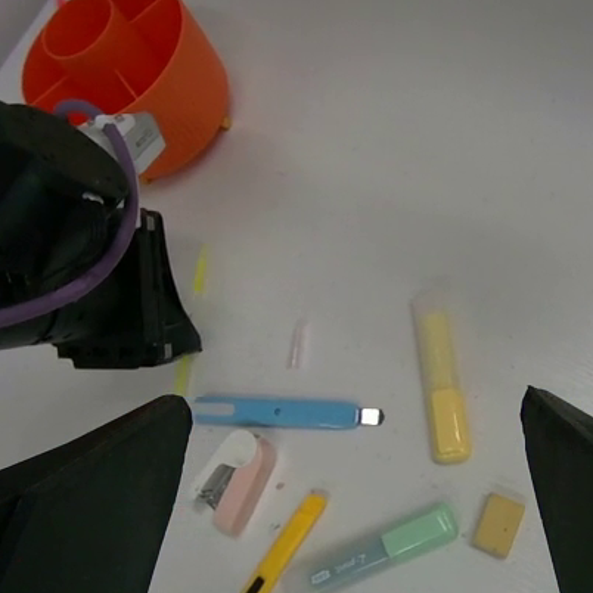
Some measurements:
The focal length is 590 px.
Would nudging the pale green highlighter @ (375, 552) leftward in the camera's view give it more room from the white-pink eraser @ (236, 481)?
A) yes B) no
B
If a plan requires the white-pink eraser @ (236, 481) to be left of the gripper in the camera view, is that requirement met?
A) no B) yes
B
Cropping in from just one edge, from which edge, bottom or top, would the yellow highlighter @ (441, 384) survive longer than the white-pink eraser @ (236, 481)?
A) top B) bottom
B
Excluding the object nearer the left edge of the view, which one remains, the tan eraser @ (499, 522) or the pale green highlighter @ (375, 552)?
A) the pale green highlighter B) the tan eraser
B
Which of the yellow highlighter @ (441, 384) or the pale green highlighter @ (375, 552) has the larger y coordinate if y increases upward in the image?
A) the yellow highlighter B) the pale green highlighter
A
